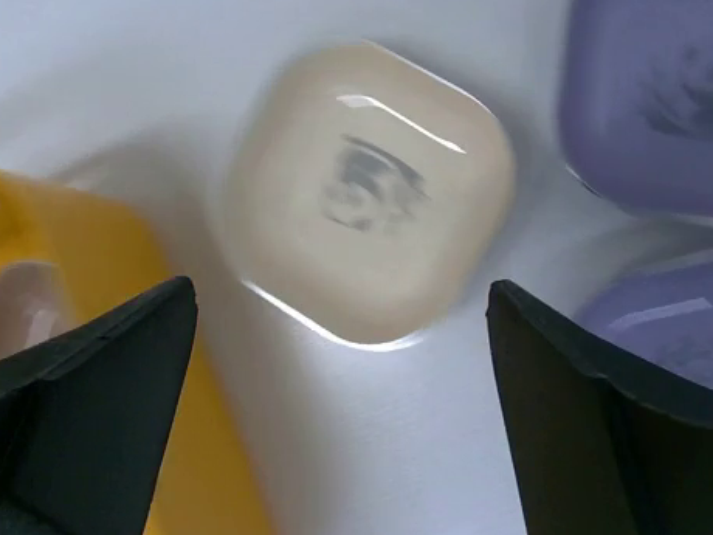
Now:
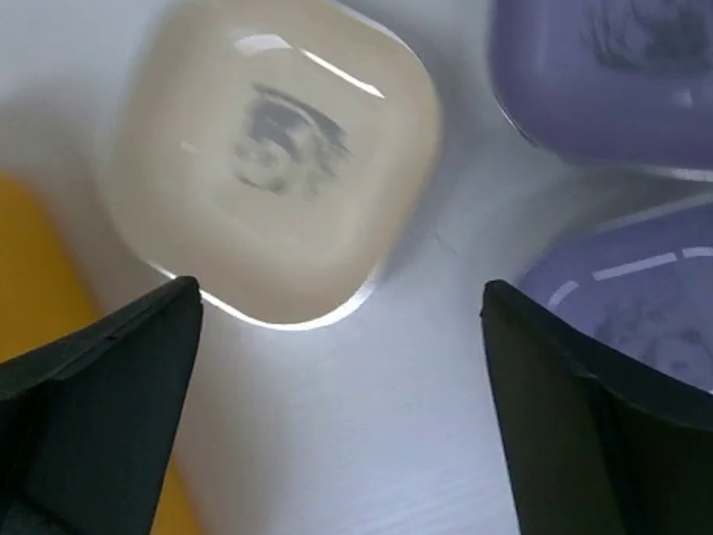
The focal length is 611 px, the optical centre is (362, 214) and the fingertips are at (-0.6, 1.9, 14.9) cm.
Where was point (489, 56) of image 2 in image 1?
[557, 118]
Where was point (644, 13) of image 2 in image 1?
[692, 86]
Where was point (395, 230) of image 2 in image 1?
[467, 266]
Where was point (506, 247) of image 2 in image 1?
[569, 283]
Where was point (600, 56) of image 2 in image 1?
[653, 121]
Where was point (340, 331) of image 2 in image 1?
[414, 355]
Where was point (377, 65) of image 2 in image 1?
[455, 123]
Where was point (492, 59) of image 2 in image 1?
[560, 121]
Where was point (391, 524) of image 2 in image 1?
out of view
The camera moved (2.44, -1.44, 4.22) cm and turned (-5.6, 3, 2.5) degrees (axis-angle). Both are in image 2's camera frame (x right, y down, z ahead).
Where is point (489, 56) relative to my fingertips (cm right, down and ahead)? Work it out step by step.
Same point in image 1: (557, 118)
Lens distortion: small
Without the rotation = (557, 118) rotated by (5.6, -3, -2.5) degrees = (520, 50)
Shift in x = 520 - 489 = 31 px
Pixels from centre = 520 - 362 = 158 px
Depth = (focal length · move right - pixels from centre · move ahead) / shift = (611 · 2.44 - 158 · 4.22) / 31 = (1490.84 - 666.76) / 31 = 824.08 / 31 = 26.6 cm
Right of the camera = (x - centre x) · depth / focal length = (489 - 362) · 26.6 / 611 = 5.5 cm
Down from the camera = (y - centre y) · depth / focal length = (56 - 214) · 26.6 / 611 = -6.9 cm
Offset = (right, down, depth) - fingertips = (5.5, -6.9, 26.6) - (-0.6, 1.9, 14.9) = (6.1, -8.8, 11.7) cm
Would closing now pinch that exact spot? no
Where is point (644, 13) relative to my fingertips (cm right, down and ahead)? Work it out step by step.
Same point in image 1: (692, 86)
Lens distortion: small
Without the rotation = (692, 86) rotated by (5.6, -3, -2.5) degrees = (653, 13)
Shift in x = 653 - 644 = 9 px, too small to triangulate
Depth ≈ 27.0 cm
Right of the camera ≈ 12.6 cm
Down from the camera ≈ -9.0 cm
Offset = (right, down, depth) - fingertips = (12.6, -9.0, 27.0) - (-0.6, 1.9, 14.9) = (13.2, -10.9, 12.1) cm
Would closing now pinch that exact spot? no
